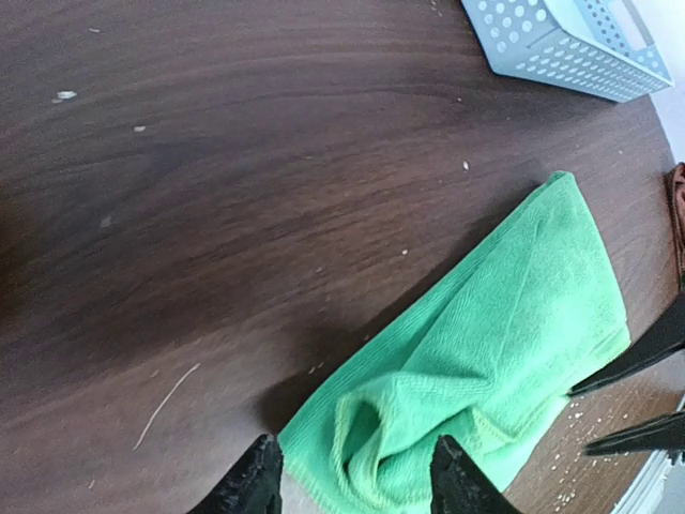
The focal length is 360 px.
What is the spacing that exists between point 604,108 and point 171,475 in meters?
0.520

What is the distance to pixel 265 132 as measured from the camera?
0.181 meters

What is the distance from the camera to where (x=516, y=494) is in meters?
0.221

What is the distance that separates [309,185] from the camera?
0.615 ft

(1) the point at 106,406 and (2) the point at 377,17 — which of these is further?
(2) the point at 377,17

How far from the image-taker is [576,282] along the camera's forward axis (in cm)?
23.3

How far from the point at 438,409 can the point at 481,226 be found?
125 mm

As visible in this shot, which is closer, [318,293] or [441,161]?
[318,293]

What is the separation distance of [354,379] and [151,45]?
0.219 m

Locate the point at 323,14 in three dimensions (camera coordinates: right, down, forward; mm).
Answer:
(-19, -171, 203)

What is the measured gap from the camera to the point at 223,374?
0.162 metres

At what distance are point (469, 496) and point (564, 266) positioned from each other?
21.7 cm

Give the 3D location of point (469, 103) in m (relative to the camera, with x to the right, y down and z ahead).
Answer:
(0.087, -0.121, 0.237)

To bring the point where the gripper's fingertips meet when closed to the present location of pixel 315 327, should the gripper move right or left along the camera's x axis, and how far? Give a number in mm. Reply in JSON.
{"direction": "left", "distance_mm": 20}

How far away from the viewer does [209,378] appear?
15.9 cm

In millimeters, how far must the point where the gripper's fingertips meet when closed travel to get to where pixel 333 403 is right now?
68

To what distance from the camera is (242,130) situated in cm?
17.7

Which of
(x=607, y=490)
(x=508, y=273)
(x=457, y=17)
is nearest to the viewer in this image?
(x=508, y=273)

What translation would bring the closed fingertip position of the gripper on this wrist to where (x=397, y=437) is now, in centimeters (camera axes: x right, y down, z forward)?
(1.9, 2.0, 5.0)

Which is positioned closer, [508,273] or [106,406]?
[106,406]

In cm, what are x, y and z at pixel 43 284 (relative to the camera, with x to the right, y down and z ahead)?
(-15.1, 0.8, 13.2)

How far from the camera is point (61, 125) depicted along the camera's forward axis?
14.0 cm

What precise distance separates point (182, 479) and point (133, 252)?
11.6 cm

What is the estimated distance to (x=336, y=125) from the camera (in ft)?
0.645

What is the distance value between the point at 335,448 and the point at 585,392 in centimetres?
11.9

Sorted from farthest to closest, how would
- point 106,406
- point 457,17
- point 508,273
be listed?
point 457,17
point 508,273
point 106,406

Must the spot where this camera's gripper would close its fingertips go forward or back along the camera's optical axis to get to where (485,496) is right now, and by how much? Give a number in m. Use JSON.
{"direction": "back", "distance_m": 0.033}
